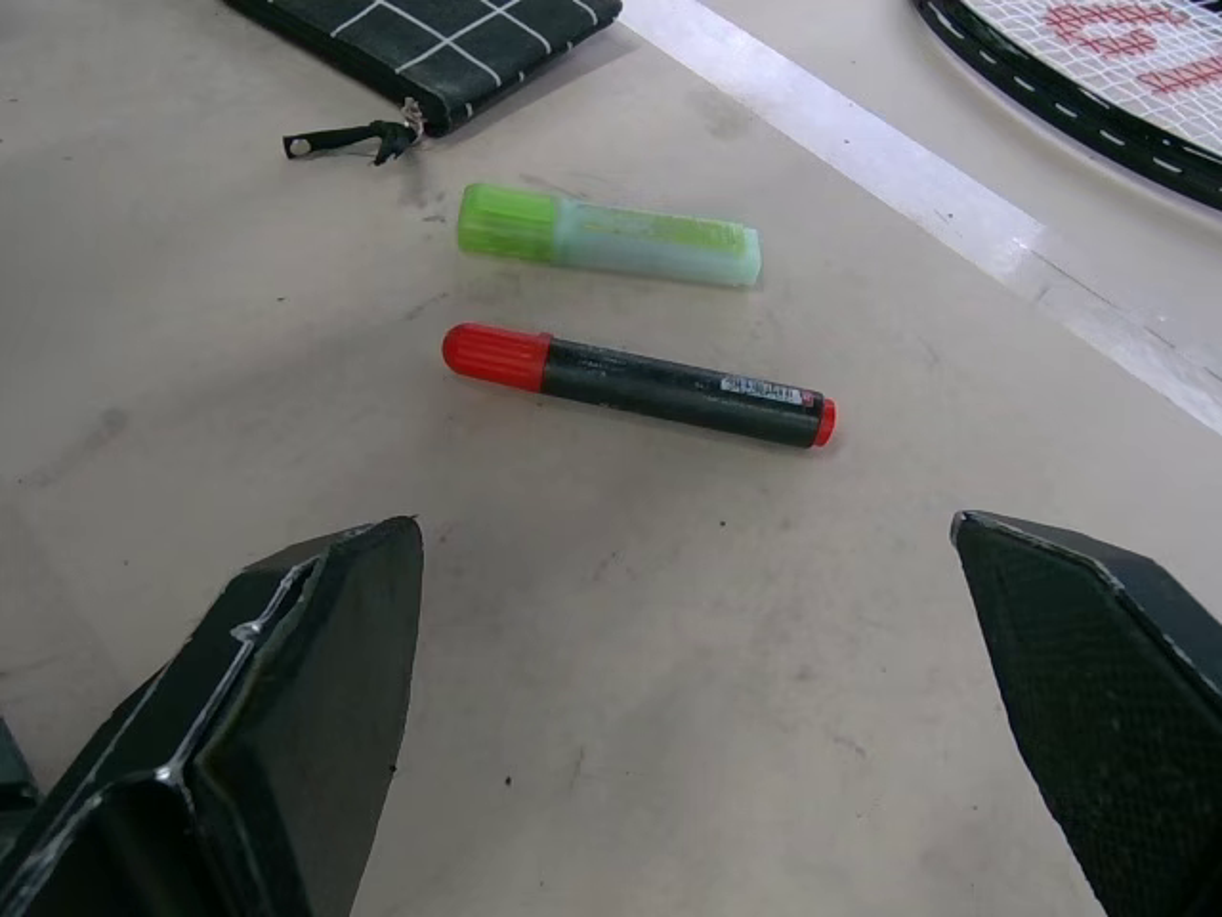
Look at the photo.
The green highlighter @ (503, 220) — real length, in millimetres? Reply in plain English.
The longest measurement of the green highlighter @ (503, 220) is around 97 mm.
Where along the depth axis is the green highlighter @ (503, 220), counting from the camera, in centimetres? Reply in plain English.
The distance between the lens and the green highlighter @ (503, 220) is 24.5 cm.
